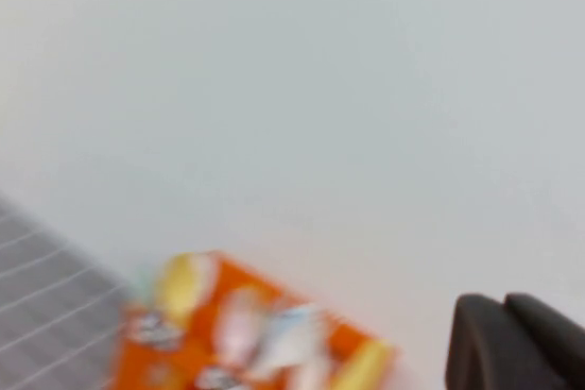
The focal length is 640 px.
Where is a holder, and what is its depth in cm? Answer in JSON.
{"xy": [151, 378], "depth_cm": 54.6}
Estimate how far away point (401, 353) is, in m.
0.626
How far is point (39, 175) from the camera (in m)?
0.860
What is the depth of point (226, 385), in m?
0.502
